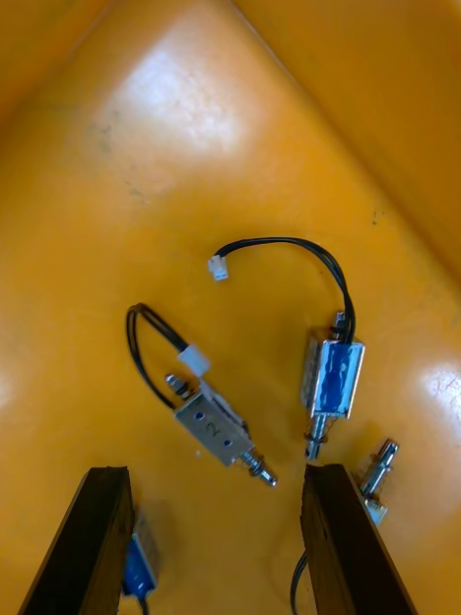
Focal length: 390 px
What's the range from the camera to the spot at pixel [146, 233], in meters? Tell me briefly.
About 0.134 metres.
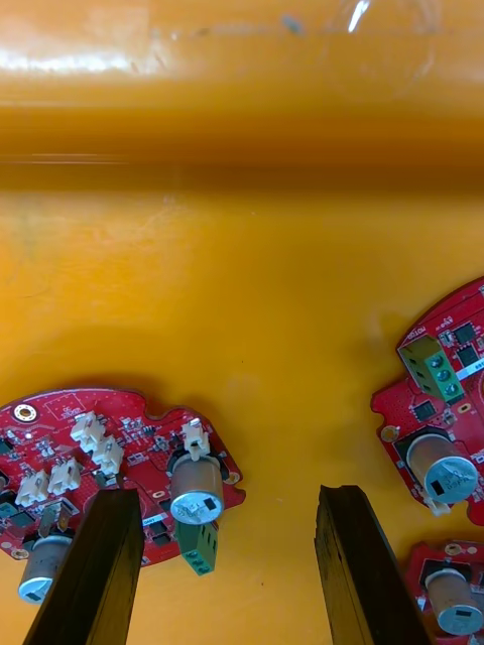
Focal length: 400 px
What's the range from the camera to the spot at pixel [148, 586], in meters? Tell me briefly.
About 0.163 metres.
